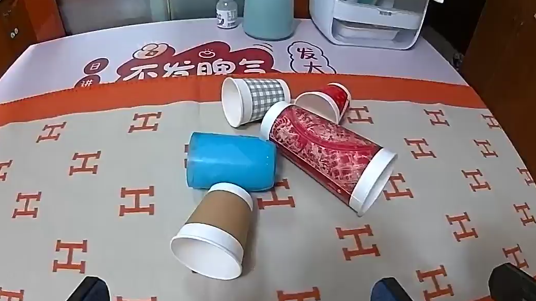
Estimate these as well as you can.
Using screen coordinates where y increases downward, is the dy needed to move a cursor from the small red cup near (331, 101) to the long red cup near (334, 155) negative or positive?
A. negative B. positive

B. positive

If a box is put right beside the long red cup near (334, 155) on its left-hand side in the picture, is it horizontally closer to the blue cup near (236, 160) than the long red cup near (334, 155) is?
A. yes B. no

A. yes

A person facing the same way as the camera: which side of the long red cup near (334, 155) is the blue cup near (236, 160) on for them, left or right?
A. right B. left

B. left

